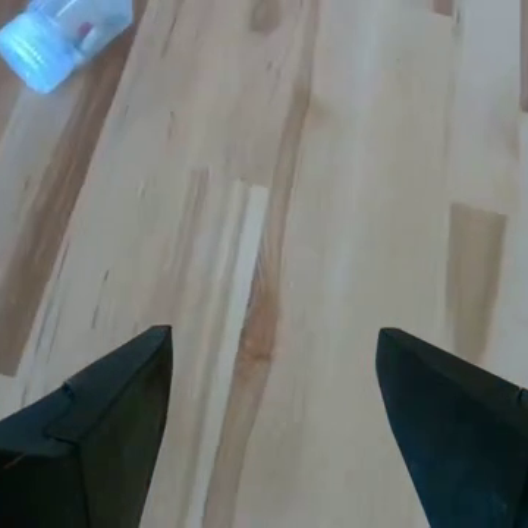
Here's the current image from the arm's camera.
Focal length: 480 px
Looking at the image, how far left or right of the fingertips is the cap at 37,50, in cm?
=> 10.3 to the left
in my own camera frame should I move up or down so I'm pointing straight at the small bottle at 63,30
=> up
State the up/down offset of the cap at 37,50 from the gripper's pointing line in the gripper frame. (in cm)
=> 7.5 up
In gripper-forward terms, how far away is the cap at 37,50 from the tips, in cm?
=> 13.9
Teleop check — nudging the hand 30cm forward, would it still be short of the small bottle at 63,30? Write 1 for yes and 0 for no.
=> 0
